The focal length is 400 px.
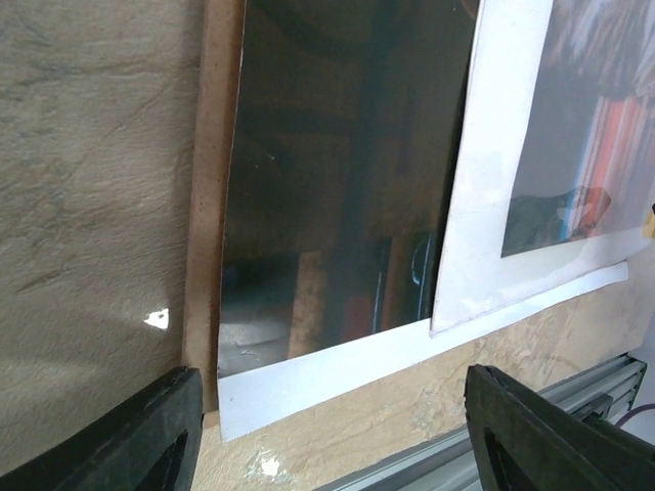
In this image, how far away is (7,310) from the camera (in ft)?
0.239

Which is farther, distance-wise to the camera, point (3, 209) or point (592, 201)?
point (592, 201)

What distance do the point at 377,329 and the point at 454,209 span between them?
5.6 centimetres

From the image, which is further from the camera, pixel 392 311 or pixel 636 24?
pixel 636 24

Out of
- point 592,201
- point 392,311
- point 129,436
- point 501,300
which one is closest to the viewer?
point 129,436

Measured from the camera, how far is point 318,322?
0.405 ft

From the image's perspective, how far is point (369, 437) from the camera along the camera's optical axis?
0.167m

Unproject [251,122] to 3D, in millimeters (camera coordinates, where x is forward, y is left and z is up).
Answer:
(91, 18, 29)

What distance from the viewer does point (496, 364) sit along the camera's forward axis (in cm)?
23.7

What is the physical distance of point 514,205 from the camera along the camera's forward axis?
186 millimetres

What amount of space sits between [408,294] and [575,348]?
0.277 meters

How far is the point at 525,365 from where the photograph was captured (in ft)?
0.888

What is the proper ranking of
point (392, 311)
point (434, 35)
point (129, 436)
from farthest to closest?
point (392, 311) > point (434, 35) > point (129, 436)

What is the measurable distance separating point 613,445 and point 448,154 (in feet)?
0.348

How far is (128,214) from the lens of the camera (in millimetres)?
82

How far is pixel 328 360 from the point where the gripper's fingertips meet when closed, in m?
0.036

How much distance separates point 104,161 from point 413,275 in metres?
0.108

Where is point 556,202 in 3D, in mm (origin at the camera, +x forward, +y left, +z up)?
(218, -125, 25)

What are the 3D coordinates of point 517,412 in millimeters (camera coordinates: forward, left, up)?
(68, -32, -28)

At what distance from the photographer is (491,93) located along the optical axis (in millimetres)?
150

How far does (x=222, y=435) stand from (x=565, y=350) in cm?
31.5

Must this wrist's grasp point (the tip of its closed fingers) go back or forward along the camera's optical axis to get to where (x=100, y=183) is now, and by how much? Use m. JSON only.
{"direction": "back", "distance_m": 0.018}

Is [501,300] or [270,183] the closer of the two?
[270,183]

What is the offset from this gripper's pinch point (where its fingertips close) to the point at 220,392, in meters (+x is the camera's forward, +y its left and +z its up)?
(0.011, 0.030, -0.005)

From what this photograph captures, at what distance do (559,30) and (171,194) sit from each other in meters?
0.177

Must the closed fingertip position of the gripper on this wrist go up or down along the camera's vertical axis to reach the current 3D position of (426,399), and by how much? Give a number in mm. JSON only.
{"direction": "down", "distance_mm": 39}

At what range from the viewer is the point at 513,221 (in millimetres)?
190
